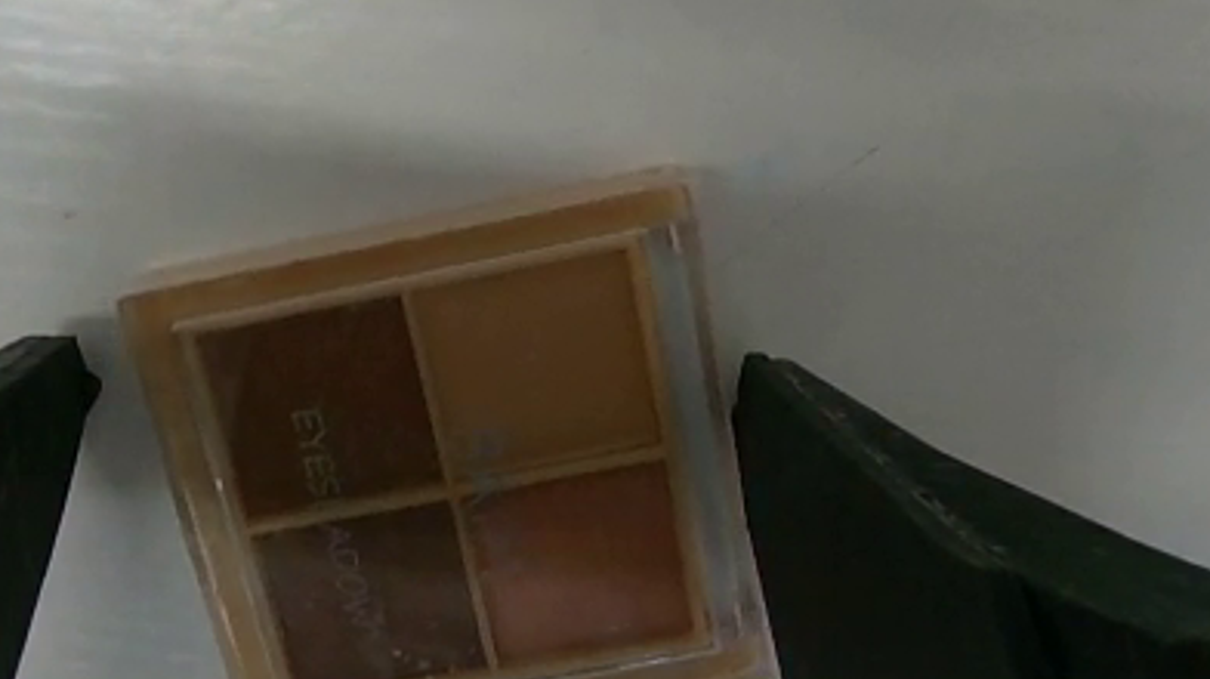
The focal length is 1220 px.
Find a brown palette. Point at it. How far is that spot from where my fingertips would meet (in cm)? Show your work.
Where the fingertips would meet: at (398, 379), depth: about 14.9 cm
Brown palette: at (430, 430), depth: about 14.4 cm
Ahead = object depth - fingertip depth = 14.4 - 14.9 = -0.5 cm
Right of the fingertips: about 0.4 cm
Down from the fingertips: about 0.6 cm
Distance = sqrt(ahead^2 + right^2 + down^2) = sqrt((-0.5)^2 + 0.4^2 + 0.6^2) = 0.9 cm
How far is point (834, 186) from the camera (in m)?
0.143
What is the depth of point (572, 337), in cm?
14.2
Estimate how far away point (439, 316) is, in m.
0.142
